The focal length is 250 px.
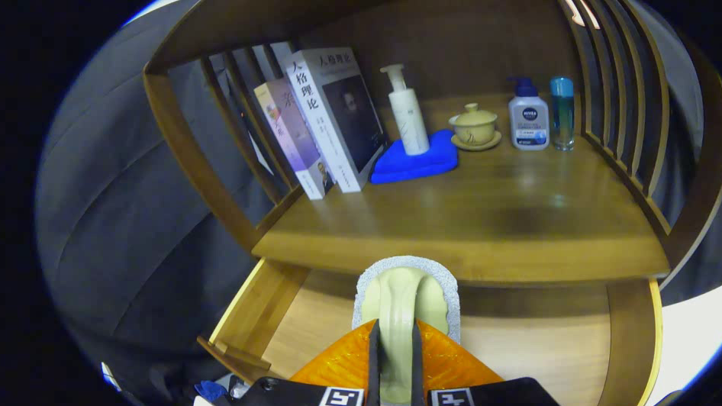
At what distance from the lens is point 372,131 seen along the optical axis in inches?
16.78

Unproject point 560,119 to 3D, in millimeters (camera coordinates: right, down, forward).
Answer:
(292, -159, 270)

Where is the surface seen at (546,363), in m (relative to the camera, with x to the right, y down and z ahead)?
(0.188, 0.193, 0.153)

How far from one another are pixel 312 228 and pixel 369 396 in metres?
0.299

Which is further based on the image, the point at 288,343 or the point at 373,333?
the point at 288,343

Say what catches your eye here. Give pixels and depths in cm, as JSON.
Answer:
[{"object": "white pump bottle", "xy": [407, 111], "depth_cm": 36.0}, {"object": "wooden countertop", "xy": [503, 221], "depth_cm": 22.8}, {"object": "blue cloth", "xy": [415, 160], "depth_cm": 36.1}, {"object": "lidded teacup", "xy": [474, 126], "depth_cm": 33.8}, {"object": "blue tumbler", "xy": [562, 113], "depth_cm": 26.1}, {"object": "countertop stand leaning books", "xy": [327, 122], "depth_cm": 32.9}]

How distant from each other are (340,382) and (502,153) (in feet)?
1.307

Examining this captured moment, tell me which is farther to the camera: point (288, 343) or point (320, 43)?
point (320, 43)

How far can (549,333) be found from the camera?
0.181m

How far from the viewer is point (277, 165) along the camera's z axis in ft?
1.365

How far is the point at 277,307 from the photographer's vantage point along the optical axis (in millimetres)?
352

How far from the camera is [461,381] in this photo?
62mm

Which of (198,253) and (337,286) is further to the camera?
(198,253)

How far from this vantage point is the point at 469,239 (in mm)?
227

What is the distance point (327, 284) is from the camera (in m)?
0.390

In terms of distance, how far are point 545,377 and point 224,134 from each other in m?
1.024

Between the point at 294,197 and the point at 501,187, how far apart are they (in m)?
0.337

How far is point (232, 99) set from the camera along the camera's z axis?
1.119 ft
